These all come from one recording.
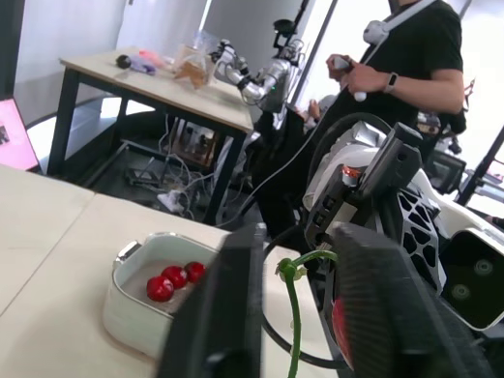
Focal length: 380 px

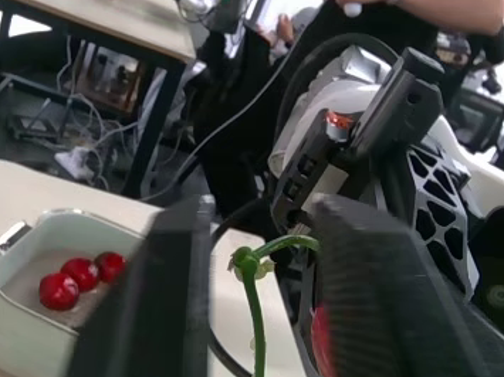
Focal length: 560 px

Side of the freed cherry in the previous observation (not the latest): left.
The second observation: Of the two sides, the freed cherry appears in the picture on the left.
